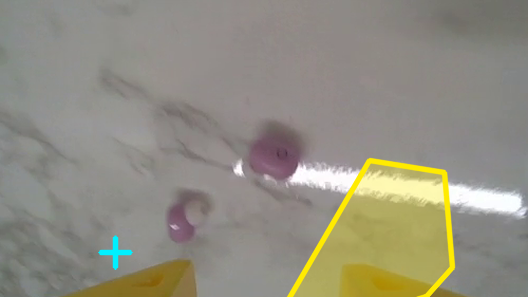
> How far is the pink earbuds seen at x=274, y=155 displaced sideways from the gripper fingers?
right: 0.002 m
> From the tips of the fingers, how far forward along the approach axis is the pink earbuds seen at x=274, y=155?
approximately 0.080 m
